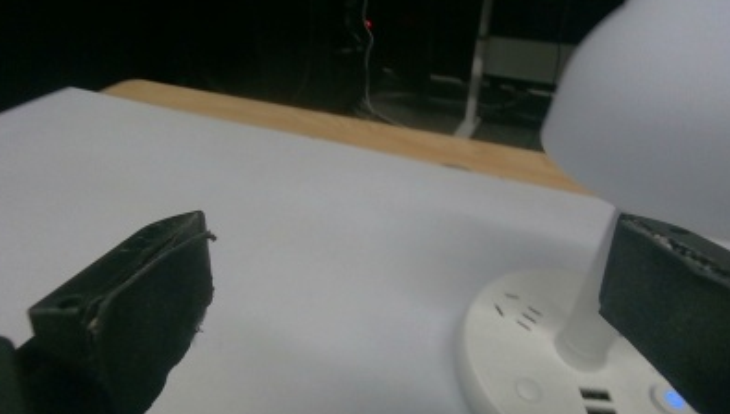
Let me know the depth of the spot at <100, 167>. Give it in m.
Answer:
0.40 m
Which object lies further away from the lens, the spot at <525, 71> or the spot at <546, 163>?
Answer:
the spot at <525, 71>
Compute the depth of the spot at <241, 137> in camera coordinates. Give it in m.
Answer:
0.44 m
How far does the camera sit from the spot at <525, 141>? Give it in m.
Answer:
1.62 m
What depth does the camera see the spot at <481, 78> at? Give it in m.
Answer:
1.68 m
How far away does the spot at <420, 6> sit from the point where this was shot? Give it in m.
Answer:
1.62 m
